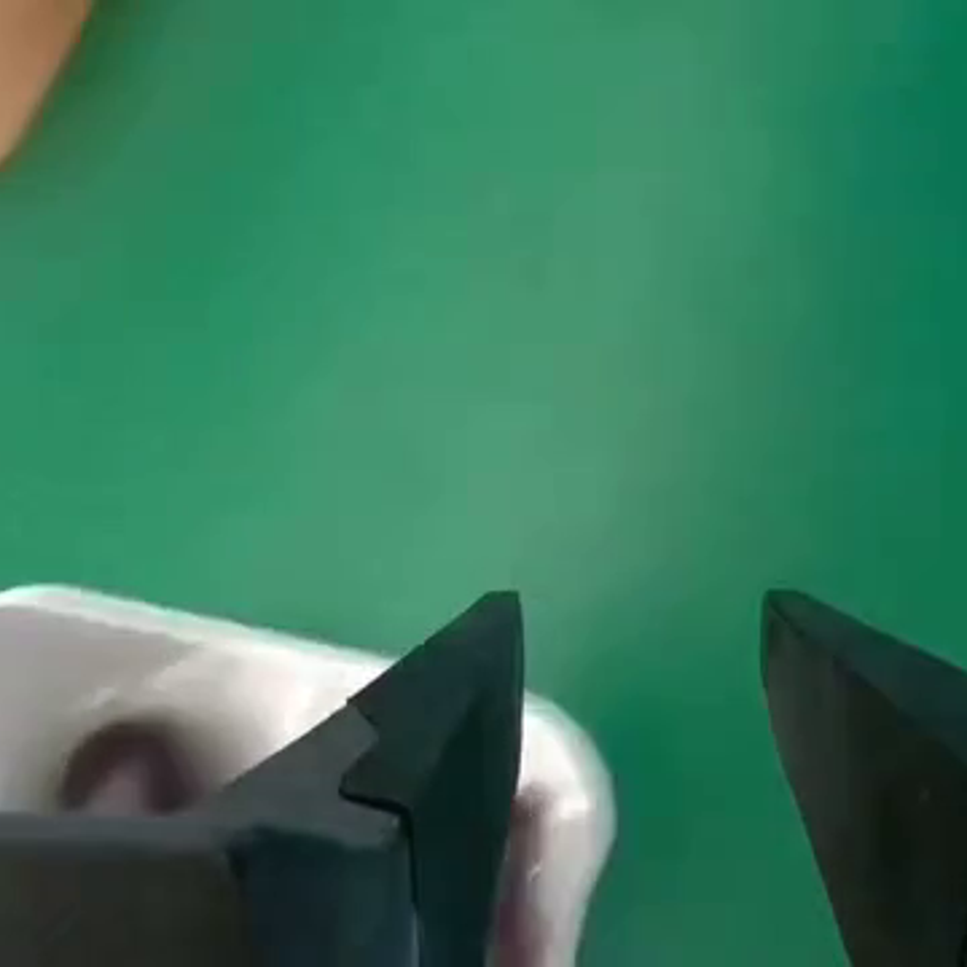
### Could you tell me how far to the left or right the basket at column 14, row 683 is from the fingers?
My estimate is 12.8 centimetres left.

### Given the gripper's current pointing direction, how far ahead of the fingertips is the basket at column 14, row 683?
Still 6.4 centimetres.

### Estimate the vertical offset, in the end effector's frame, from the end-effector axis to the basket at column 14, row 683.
Move the gripper 4.7 centimetres down.

